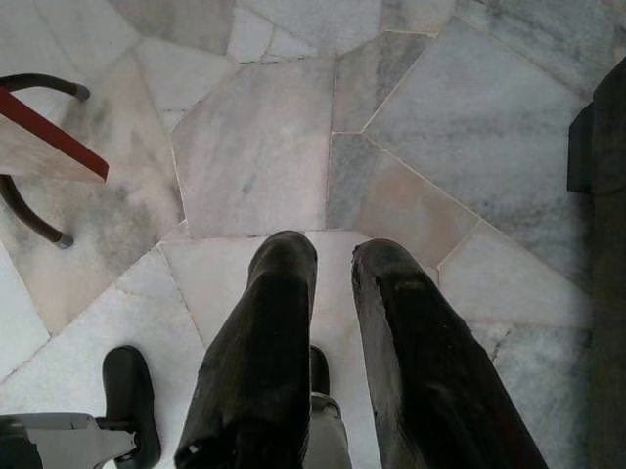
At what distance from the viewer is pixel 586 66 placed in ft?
2.274

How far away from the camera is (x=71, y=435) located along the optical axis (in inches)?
16.34

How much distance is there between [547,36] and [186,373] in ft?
2.827

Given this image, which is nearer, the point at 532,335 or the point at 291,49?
the point at 532,335

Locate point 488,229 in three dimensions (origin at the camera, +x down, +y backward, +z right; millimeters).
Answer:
(1, -655, 296)

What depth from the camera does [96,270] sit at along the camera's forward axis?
0.661 meters

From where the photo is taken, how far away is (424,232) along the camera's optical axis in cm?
65.6

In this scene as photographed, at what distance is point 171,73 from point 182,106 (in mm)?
66

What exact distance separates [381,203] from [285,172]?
0.572 feet

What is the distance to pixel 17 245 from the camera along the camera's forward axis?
671 millimetres

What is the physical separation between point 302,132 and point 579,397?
24.62 inches

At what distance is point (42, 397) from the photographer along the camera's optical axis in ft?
2.080

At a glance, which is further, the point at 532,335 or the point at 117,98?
the point at 117,98

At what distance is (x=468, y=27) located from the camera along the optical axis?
0.707 m

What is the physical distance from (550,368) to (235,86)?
2.341 feet

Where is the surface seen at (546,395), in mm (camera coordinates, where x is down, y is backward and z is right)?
(266, -618, 373)

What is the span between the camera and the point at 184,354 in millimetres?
636

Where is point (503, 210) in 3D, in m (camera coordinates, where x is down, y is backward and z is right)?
(-0.031, -0.658, 0.322)

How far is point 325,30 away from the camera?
0.711m

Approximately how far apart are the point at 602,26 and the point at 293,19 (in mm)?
558
